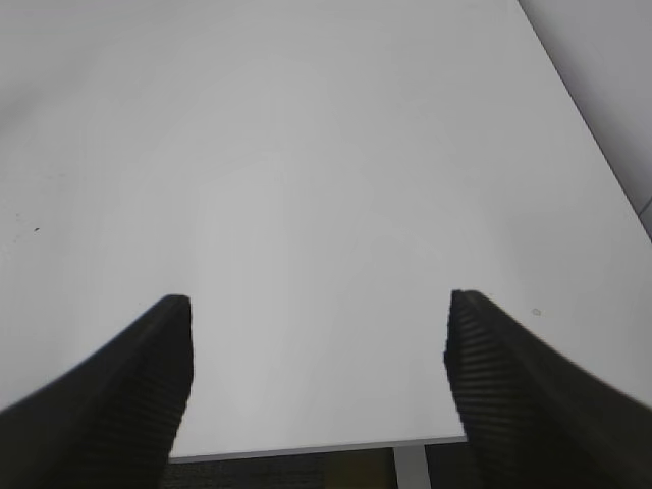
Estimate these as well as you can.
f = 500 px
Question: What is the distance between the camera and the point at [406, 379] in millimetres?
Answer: 343 mm

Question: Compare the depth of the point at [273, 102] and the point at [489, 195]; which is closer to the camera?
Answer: the point at [489, 195]

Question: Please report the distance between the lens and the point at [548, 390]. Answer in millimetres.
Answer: 78 mm

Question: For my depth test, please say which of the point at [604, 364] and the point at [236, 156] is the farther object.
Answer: the point at [236, 156]

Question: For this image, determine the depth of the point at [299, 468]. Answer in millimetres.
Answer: 812 mm

